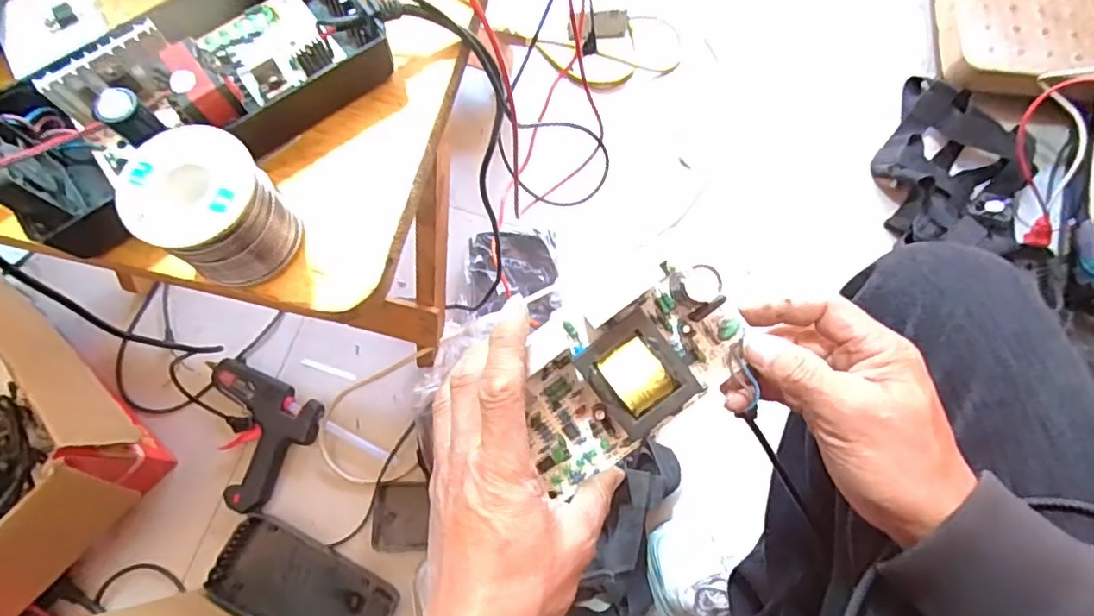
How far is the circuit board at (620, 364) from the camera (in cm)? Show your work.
Endpoints: (529, 429), (725, 294)
True size ~ 13.5 cm
Size in pixels = sqrt((725 - 529)**2 + (429 - 294)**2) = 238 px
Focal length ~ 590 px
Depth = focal length * true size / size in pixels = 590 * 13.5 / 238 = 33.5 cm
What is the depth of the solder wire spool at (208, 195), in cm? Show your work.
Endpoints: (134, 152), (295, 255)
True size ~ 8.4 cm
Size in pixels = sqrt((295 - 134)**2 + (255 - 152)**2) = 191 px
Depth = focal length * true size / size in pixels = 590 * 8.4 / 191 = 25.9 cm
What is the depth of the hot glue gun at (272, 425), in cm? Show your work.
Endpoints: (243, 361), (243, 513)
True size ~ 20.5 cm
Size in pixels = 513 - 361 = 152 px
Depth = focal length * true size / size in pixels = 590 * 20.5 / 152 = 79.6 cm
